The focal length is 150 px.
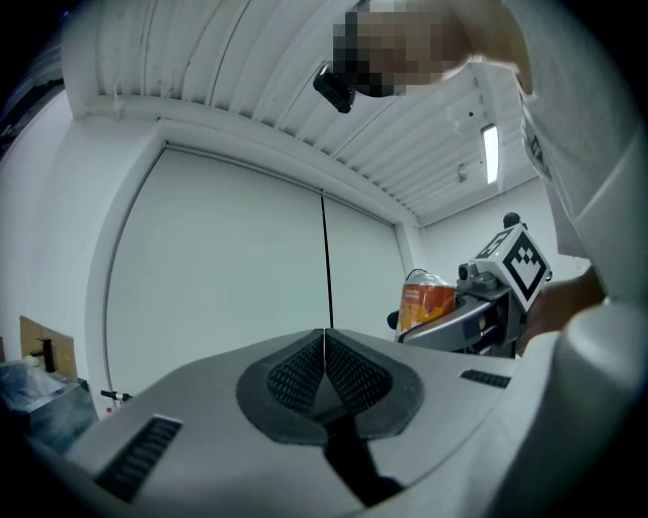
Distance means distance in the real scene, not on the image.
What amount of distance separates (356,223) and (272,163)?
120.1 cm

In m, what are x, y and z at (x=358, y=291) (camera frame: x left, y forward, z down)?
(-0.373, 1.620, 0.363)

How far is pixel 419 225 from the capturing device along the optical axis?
9.113ft

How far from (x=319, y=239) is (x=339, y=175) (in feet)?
2.663

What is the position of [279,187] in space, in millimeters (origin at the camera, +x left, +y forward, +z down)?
(436, 1384, -696)

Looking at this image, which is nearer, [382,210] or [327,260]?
[327,260]

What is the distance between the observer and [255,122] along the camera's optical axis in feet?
3.488

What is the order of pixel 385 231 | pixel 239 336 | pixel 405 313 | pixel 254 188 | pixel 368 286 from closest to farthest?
pixel 405 313
pixel 239 336
pixel 254 188
pixel 368 286
pixel 385 231

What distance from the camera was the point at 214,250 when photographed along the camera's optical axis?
924 millimetres

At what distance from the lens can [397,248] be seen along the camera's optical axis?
241.4 centimetres

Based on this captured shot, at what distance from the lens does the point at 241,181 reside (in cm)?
116.0

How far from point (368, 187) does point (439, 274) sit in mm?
2100

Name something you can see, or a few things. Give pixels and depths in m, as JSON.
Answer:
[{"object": "can", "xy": [426, 303], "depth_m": 0.142}]

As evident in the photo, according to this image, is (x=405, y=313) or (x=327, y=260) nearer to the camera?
(x=405, y=313)

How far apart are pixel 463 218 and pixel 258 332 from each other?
350.8 cm

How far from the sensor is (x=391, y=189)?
2133 mm

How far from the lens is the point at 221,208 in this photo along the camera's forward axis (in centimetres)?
101.2

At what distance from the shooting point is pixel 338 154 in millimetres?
1565
